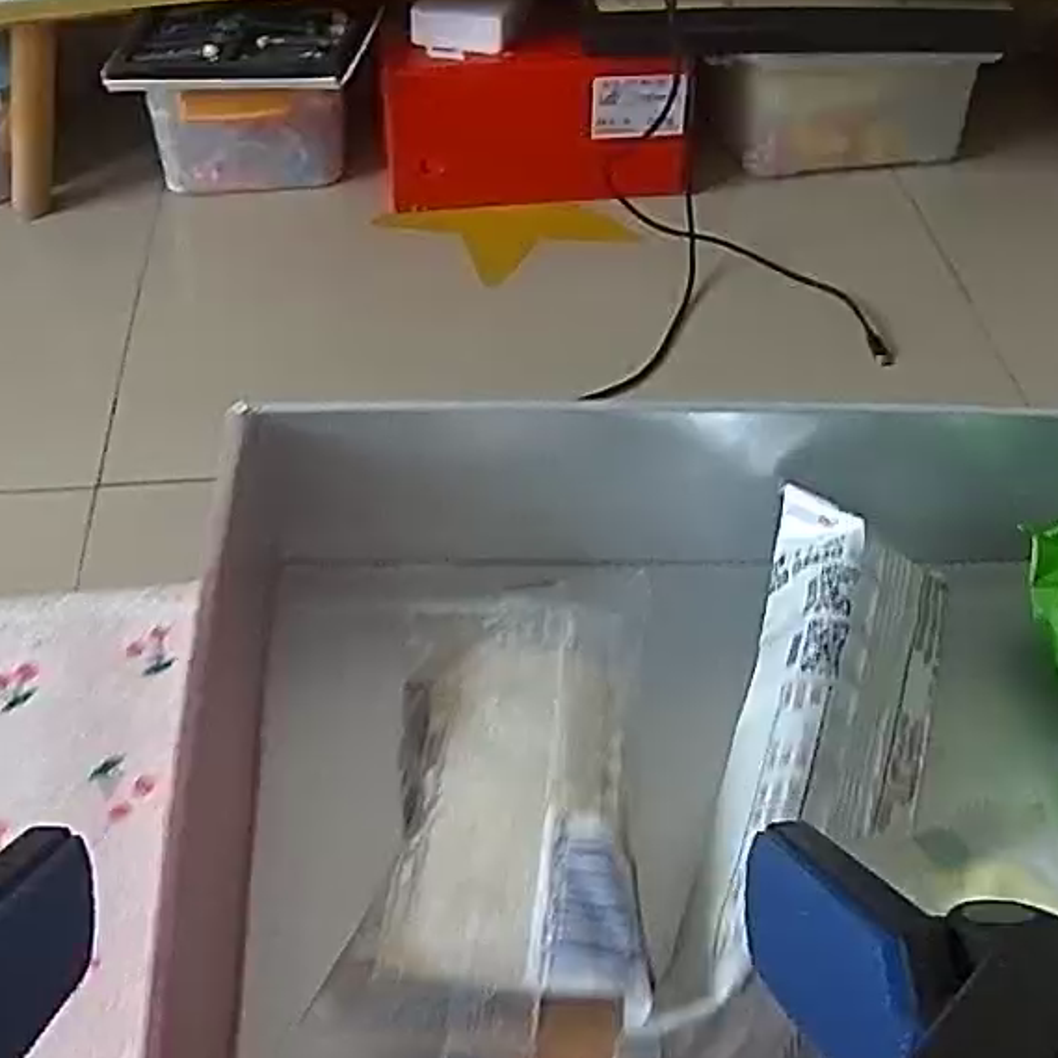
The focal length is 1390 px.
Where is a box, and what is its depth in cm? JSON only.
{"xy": [547, 121], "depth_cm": 95.8}
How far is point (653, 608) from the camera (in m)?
0.29
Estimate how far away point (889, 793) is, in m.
0.22
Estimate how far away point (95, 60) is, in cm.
99.3
